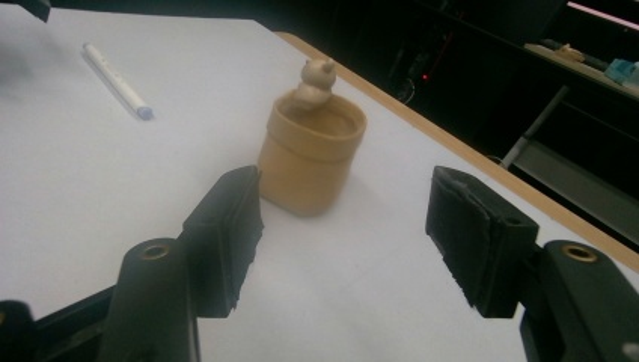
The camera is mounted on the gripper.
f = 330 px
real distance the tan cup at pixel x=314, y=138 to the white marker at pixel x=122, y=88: 22.1 cm
